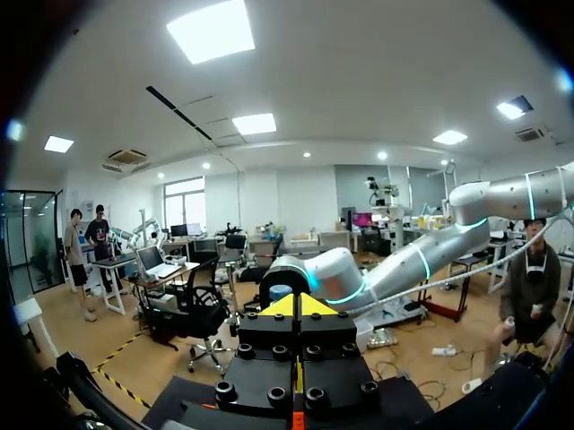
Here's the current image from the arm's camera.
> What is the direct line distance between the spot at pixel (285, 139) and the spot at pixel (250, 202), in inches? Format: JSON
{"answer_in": 81.3}
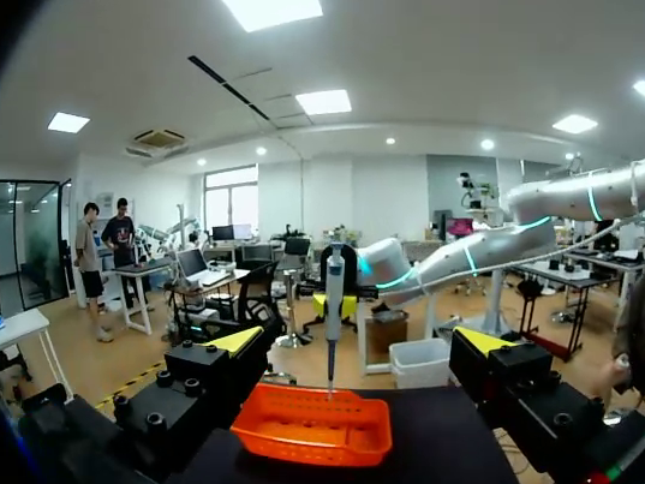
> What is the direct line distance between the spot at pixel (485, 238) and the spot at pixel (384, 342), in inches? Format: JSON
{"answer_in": 74.7}
